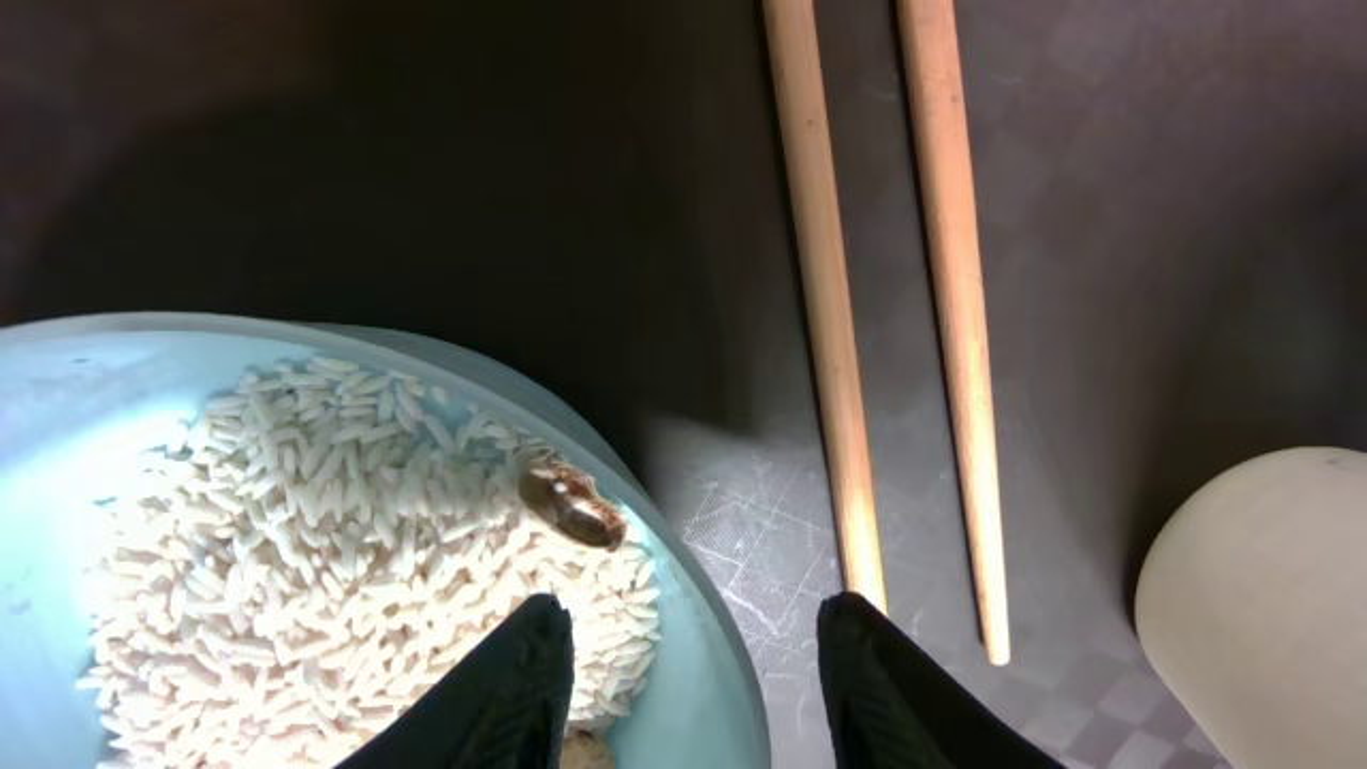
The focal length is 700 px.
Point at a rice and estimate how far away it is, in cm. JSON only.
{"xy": [330, 545], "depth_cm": 11.2}
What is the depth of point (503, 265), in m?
0.110
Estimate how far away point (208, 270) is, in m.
0.106
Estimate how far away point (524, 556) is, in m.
0.118
